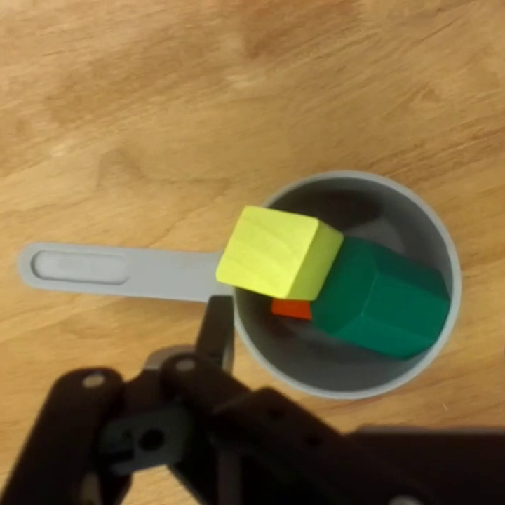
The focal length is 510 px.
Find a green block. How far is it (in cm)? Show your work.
Pixel: (379, 307)
Edges: (327, 277), (441, 329)
Apparent size = √((441 − 327)² + (329 − 277)²) = 125 px
Real size ≈ 4.6 cm
Distance = focal length × real size ÷ apparent size = 510 × 4.6 ÷ 125 = 18.8 cm
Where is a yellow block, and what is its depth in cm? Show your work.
Pixel: (283, 246)
Edges: (268, 295), (291, 213)
Apparent size = √((291 − 268)² + (295 − 213)²) = 85 px
Real size ≈ 2.9 cm
Distance = focal length × real size ÷ apparent size = 510 × 2.9 ÷ 85 = 17.4 cm
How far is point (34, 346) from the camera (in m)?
0.263
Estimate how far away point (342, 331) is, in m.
0.180
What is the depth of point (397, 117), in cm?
24.5
